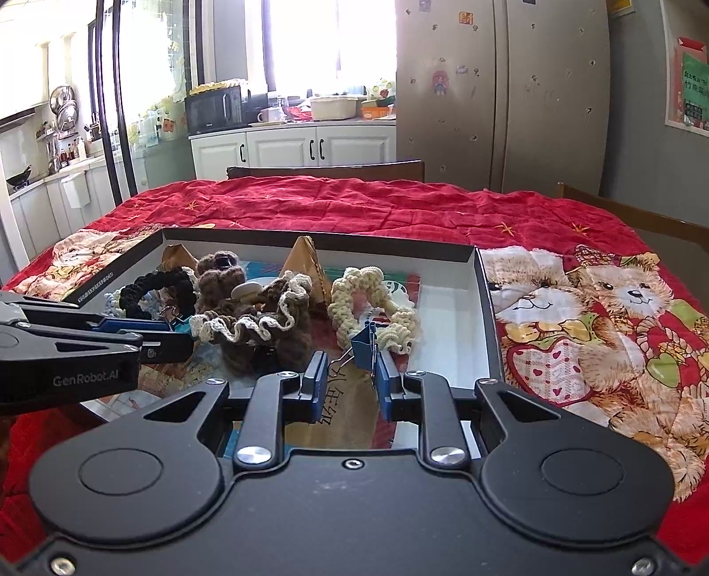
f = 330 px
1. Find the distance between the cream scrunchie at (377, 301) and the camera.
220 mm, roughly.
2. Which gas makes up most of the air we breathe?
Nitrogen
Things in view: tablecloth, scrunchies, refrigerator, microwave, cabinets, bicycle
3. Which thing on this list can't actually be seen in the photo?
Bicycle
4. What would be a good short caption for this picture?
Robot gripper reaching toward scrunchies
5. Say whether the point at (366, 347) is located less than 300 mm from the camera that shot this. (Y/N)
Y.
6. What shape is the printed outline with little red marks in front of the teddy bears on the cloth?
It is shaped like a heart.
